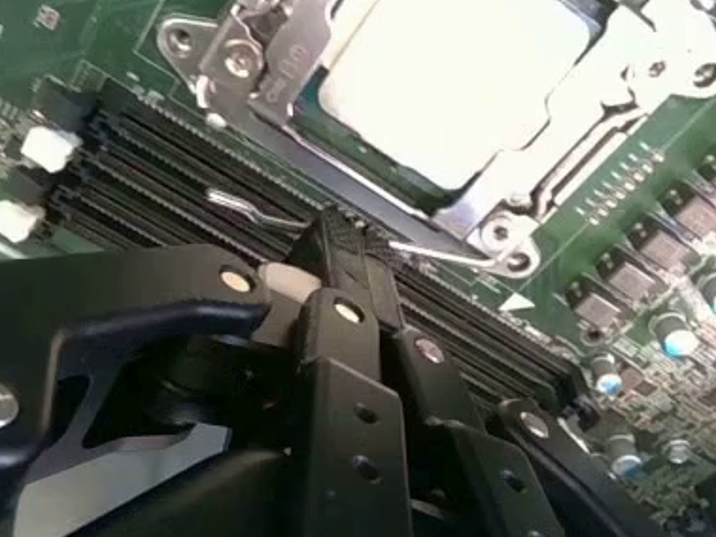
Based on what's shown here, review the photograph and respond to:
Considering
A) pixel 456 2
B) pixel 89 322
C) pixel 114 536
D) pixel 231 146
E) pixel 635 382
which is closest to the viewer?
pixel 114 536

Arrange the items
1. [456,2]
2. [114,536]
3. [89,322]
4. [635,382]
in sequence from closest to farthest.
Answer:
[114,536]
[89,322]
[456,2]
[635,382]

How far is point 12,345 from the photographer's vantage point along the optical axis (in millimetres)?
75

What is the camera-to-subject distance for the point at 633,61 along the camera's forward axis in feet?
0.513

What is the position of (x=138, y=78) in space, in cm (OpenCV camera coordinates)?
(-4.7, -4.1, 15.9)

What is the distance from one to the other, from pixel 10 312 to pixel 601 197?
0.138m

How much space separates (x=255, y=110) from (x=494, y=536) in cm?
10.5

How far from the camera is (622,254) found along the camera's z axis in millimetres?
183

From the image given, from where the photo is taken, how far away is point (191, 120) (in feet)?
0.540

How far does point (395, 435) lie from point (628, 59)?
0.101 meters

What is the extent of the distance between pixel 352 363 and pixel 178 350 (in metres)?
0.024

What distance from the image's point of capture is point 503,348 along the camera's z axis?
0.647 ft

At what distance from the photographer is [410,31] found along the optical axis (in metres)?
0.148

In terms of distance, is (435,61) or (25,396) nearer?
(25,396)

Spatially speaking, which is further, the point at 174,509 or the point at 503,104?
the point at 503,104

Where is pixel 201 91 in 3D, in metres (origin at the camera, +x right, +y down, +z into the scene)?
(-0.033, -0.037, 0.155)

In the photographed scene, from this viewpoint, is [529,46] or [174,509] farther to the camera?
[529,46]

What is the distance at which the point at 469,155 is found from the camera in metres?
0.163

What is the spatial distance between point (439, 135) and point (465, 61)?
0.053 feet

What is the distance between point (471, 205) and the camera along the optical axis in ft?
0.560

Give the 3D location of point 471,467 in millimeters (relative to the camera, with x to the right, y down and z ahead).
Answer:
(14, 25, 94)

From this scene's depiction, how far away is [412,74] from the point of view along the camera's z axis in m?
0.153
